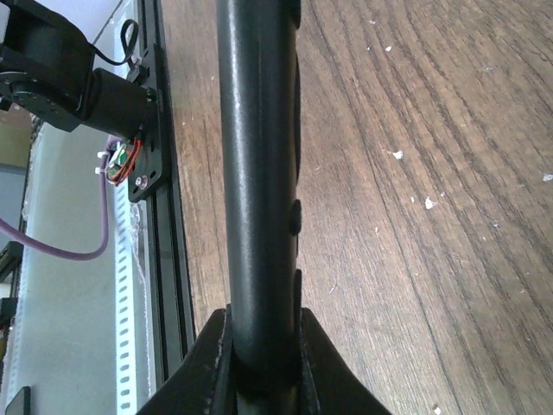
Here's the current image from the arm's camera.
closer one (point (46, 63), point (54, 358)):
point (46, 63)
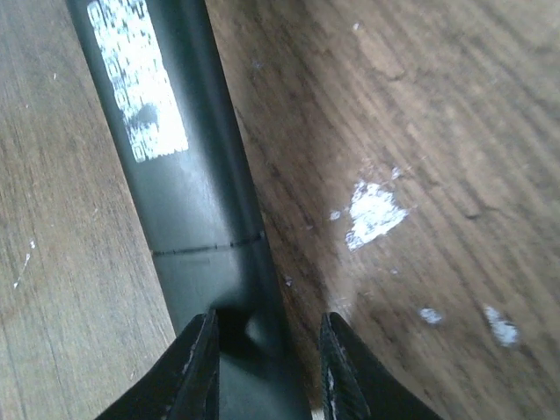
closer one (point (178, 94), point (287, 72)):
point (178, 94)
